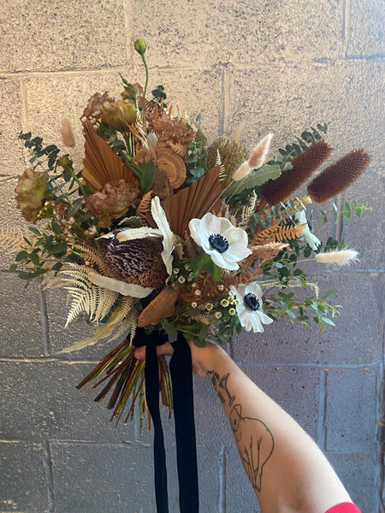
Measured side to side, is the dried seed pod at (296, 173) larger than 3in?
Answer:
no
